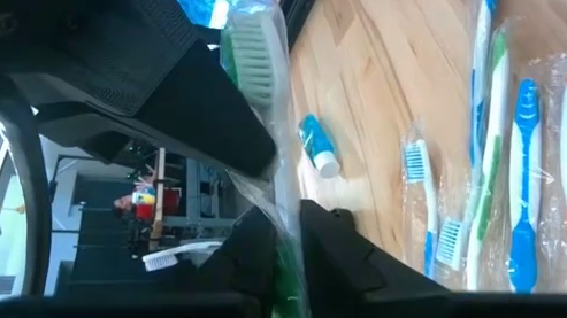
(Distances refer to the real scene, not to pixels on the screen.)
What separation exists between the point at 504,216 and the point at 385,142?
4.95 inches

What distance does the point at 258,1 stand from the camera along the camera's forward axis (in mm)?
111

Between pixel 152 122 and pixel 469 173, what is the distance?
21.6 cm

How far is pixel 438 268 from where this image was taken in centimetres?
26.4

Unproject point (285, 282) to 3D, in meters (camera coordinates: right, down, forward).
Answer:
(0.000, 0.029, 0.090)

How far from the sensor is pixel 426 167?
0.897 ft

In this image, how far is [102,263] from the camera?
3.588 m

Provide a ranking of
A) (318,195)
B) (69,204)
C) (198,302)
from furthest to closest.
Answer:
(69,204) → (318,195) → (198,302)

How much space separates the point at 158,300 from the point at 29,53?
8.1cm

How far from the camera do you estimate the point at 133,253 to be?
3.679m

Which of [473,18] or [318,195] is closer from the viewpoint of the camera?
[473,18]

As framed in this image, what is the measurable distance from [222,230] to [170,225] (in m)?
0.519

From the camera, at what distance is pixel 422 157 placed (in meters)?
0.274

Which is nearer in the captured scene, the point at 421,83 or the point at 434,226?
the point at 434,226

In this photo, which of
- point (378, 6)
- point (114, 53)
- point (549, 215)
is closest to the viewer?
point (114, 53)

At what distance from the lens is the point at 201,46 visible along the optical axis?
3.86 inches

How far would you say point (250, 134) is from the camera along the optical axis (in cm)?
10.1

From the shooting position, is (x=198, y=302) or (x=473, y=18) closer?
(x=198, y=302)

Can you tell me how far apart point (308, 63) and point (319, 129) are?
4.47 inches

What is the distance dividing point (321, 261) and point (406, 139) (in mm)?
248

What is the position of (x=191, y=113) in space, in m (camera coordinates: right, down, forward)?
(-0.024, -0.012, 0.097)

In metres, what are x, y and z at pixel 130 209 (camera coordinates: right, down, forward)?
(-1.501, 0.496, 3.548)

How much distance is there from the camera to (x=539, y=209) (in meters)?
0.203
